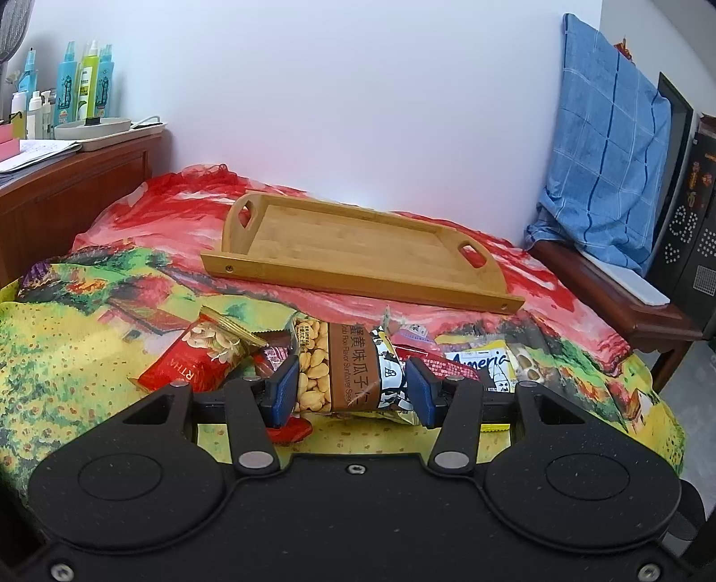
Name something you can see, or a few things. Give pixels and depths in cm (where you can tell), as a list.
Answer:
- bamboo tray [358, 251]: 44.1 cm
- wooden cabinet [67, 188]
- red nut packet [197, 358]: 19.7 cm
- sunflower-seed packet [345, 370]: 14.6 cm

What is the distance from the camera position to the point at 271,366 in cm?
23.1

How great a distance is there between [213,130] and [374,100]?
37.2 centimetres

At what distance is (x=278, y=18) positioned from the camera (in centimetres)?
54.9

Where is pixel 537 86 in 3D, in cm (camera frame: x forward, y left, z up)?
(64.2, -45.4, 49.1)

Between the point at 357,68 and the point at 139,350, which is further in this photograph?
the point at 357,68

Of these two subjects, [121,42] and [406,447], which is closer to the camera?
[406,447]

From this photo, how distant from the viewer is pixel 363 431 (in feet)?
0.725

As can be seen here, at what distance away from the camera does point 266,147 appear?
69.8 centimetres

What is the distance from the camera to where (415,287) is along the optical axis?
357 mm

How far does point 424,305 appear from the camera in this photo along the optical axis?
0.372 m

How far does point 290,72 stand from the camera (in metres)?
0.618

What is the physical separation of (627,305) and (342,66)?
780 millimetres

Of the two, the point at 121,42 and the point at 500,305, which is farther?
the point at 121,42

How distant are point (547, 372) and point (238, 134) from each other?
2.431ft

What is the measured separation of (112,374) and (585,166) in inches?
38.52

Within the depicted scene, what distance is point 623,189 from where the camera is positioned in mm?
695

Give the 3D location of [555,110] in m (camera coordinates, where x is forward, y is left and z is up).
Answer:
(0.670, -0.518, 0.447)
